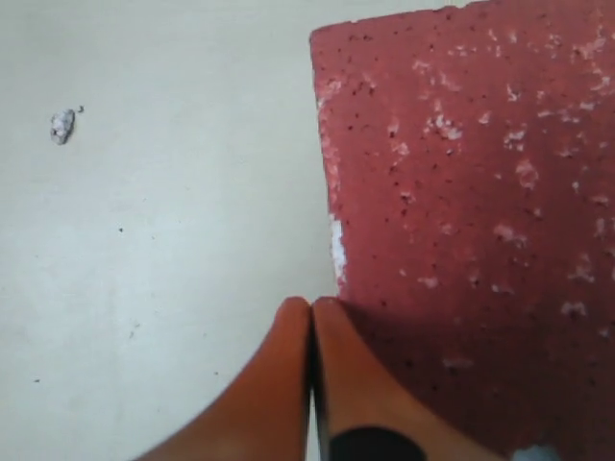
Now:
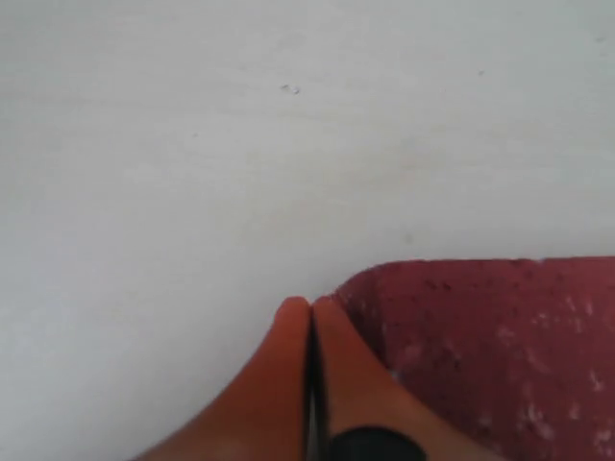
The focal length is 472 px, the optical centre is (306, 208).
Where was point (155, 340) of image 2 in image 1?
[210, 143]
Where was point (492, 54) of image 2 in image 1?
out of view
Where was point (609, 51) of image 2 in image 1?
out of view
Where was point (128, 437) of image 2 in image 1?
[205, 202]
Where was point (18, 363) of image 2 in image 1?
[130, 165]
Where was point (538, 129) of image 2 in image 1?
out of view
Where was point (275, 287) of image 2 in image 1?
[287, 98]
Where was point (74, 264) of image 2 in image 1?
[148, 99]
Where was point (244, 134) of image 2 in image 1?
out of view
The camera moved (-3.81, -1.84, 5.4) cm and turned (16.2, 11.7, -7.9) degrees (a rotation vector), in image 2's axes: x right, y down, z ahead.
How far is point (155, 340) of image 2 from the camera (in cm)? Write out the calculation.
Match in image 1: (210, 143)
Lens distortion: small
With the camera's turn undone = (210, 143) rotated by (-16.2, -11.7, 7.9) degrees = (105, 257)
Disparity in y = 257 - 340 = -83 px
Pixels from centre = 257 - 208 = 49 px
Depth = (focal length × move down - pixels from centre × move ahead) / disparity = (472 × (-1.84) - 49 × 5.4) / (-83) = (-868.48 - 264.6) / (-83) = -1133.08 / (-83) = 13.7 cm
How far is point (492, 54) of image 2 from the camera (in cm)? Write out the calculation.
Match in image 1: out of view, so can't triangulate
Depth ≈ 21.2 cm
